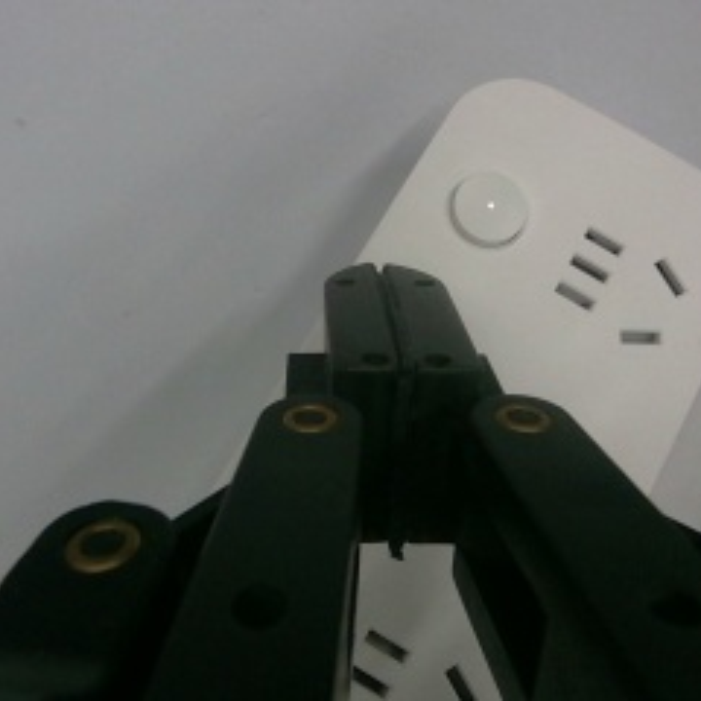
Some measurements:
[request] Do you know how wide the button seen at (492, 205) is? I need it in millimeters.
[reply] 15 mm
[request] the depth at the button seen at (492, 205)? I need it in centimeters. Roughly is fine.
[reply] 12 cm
